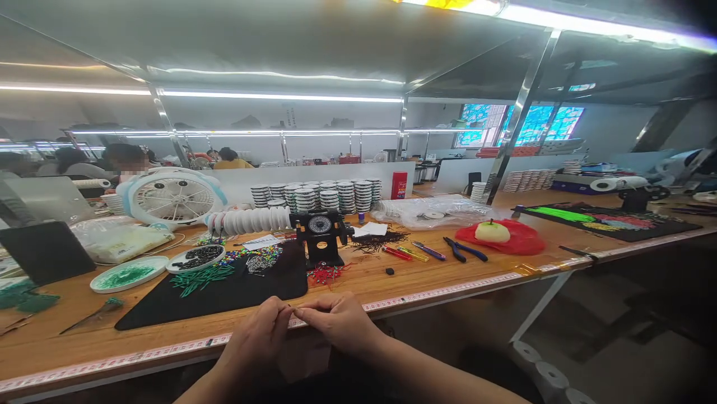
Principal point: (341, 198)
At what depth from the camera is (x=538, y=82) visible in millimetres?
466

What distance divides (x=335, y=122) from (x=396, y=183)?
2508 mm

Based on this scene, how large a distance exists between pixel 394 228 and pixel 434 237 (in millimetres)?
124

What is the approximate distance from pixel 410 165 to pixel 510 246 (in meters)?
0.572

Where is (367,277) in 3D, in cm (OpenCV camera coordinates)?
(5.5, 22.3, 37.6)

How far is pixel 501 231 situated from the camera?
0.476m

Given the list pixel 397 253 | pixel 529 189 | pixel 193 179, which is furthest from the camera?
pixel 529 189

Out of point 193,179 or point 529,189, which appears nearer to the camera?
point 193,179

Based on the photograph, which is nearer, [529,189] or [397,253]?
[397,253]

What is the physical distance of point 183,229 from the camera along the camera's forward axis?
0.614 m

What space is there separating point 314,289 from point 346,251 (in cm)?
15.8

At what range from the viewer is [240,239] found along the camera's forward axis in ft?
1.833

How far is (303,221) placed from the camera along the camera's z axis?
41.4 cm

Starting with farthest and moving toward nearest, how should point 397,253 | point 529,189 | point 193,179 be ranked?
point 529,189 → point 193,179 → point 397,253

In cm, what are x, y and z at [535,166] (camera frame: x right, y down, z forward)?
(119.6, -26.5, 108.0)

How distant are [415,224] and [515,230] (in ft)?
0.918

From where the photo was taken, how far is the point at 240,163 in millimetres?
2154

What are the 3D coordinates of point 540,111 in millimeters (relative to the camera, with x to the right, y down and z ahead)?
(3380, -1962, 2965)

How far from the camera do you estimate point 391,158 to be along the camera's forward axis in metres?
1.323

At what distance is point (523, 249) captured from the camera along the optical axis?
454mm

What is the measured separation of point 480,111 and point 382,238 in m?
5.251

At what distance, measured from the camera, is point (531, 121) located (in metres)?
3.072
